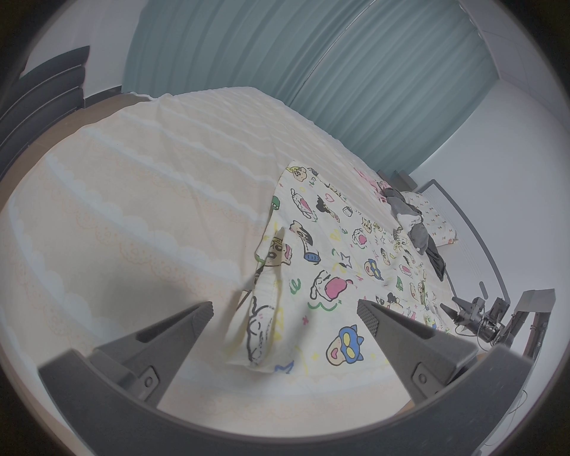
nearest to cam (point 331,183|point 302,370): Point 302,370
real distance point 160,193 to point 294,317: 16.6 cm
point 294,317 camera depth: 10.7 cm
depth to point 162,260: 9.7 cm
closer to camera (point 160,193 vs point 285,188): Point 160,193
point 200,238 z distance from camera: 12.4 cm
